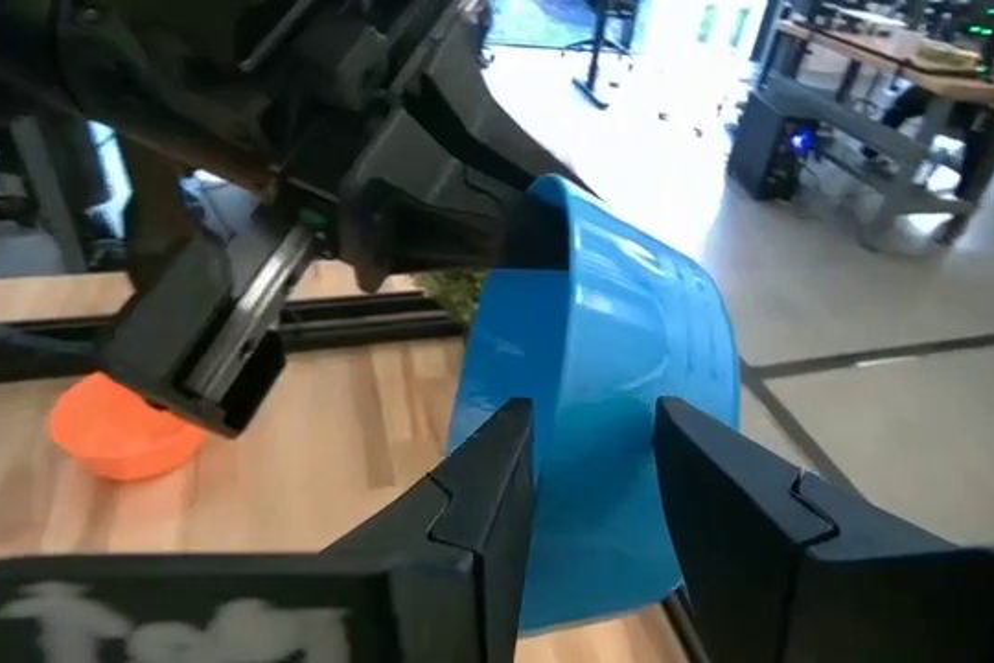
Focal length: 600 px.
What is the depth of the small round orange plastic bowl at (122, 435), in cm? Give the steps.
True span ≈ 11.1 cm
Opposite edges: (57, 401), (176, 466)
Span in the image = √((176 - 57)² + (466 - 401)²) = 136 px
Distance from the camera = focal length · true span / span in the image = 600 · 11.1 / 136 = 49.0 cm
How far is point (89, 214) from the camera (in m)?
1.531
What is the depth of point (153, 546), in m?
0.458
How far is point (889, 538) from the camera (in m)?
0.059
